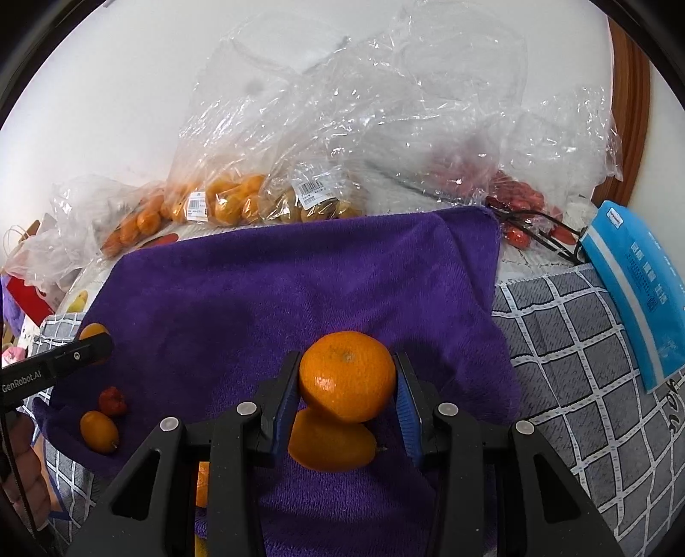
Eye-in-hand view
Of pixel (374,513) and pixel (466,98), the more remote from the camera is pixel (466,98).
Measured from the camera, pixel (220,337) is 17.2 cm away.
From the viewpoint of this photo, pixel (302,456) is 9.8 cm away.
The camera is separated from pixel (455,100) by 14.1 cm.
